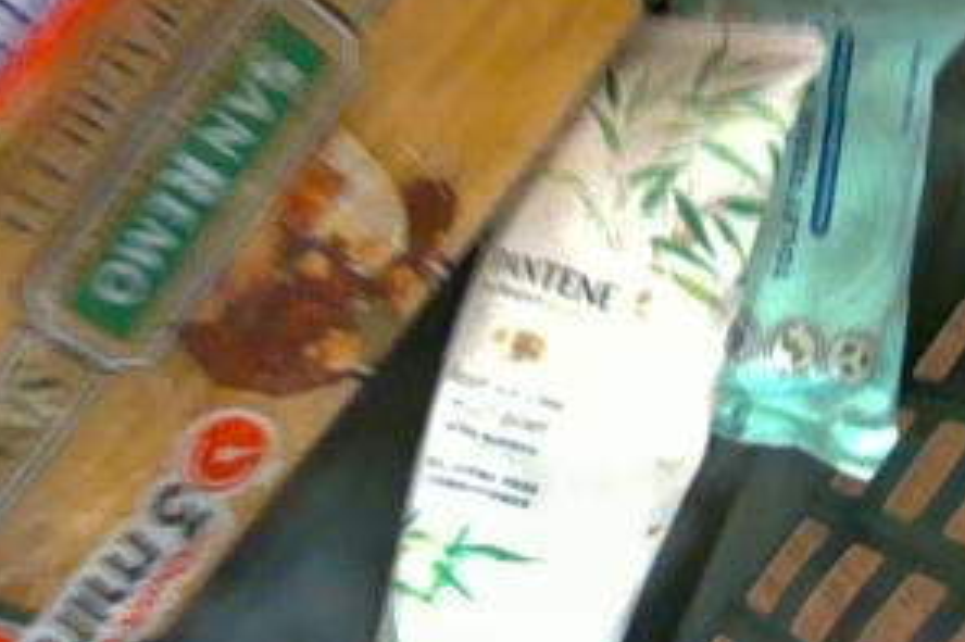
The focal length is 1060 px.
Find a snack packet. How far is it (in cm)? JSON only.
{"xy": [47, 435], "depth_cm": 19.9}
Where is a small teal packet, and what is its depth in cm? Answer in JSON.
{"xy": [894, 8], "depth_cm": 25.6}
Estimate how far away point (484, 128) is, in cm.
22.1
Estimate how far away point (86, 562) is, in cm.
20.5
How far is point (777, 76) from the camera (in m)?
0.235
